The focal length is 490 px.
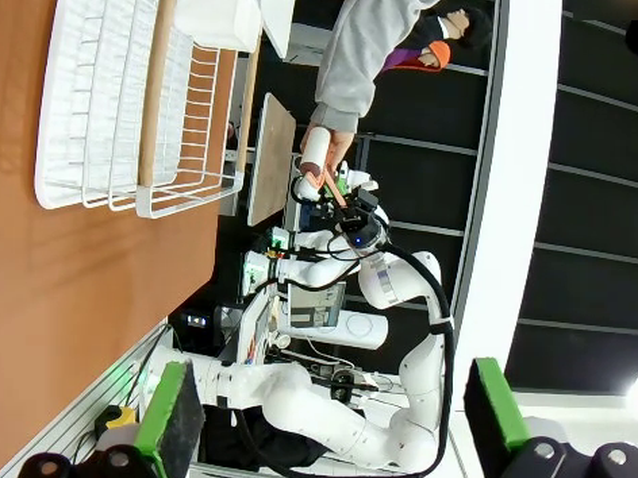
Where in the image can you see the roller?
(312, 158)

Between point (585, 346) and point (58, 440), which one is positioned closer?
point (58, 440)

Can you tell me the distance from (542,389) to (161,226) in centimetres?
418.5

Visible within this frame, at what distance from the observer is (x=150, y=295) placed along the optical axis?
821 millimetres

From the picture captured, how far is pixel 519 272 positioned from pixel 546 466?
13.121 ft

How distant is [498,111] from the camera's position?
3574mm

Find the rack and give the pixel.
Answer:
(141, 65)

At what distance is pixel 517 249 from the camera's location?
373.8 centimetres

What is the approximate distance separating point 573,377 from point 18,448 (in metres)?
4.566

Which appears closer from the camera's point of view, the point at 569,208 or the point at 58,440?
the point at 58,440

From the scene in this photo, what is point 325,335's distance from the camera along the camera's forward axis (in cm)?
304.3

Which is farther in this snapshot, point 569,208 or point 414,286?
point 569,208

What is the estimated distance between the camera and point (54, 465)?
96 mm

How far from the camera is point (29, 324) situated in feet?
1.491

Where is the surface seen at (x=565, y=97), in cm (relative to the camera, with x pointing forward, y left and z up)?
(356.1, -202.2, 115.8)

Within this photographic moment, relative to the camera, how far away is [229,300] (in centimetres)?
221.2

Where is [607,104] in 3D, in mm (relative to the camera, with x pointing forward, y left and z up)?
(3530, -2429, 1132)

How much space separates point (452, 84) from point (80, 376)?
3734mm

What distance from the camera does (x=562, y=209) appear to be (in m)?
3.725
